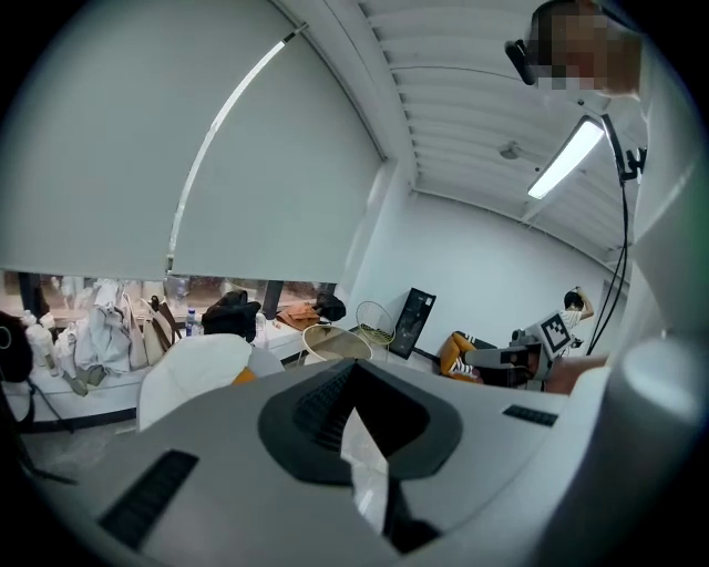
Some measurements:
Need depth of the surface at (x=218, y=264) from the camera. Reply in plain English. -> Relative to the camera, the surface at (x=218, y=264) sits at a depth of 2.7 ft.
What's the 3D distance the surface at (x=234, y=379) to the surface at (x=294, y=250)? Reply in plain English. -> Going straight from the surface at (x=234, y=379) to the surface at (x=294, y=250) covers 3.2 ft.
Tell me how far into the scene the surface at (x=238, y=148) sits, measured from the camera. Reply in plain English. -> From the lens, the surface at (x=238, y=148) is about 2.1 ft away.
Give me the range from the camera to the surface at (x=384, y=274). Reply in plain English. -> From the viewpoint of this photo, the surface at (x=384, y=274) is 9.6 ft away.
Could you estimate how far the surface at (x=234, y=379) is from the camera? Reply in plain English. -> In camera coordinates, the surface at (x=234, y=379) has a depth of 2.3 ft.
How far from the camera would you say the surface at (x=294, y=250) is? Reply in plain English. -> The surface at (x=294, y=250) lies at roughly 4.3 ft from the camera.
